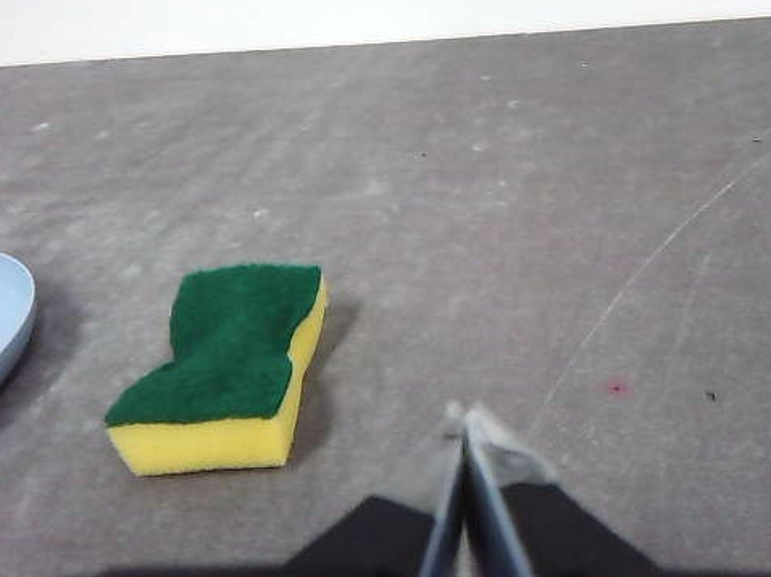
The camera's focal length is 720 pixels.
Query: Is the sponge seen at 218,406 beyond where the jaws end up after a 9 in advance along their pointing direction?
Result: Nope.
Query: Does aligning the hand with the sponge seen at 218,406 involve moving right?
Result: Nope.
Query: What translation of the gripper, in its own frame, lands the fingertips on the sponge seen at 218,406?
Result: Left 3.6 in / down 2.6 in / forward 4.7 in.
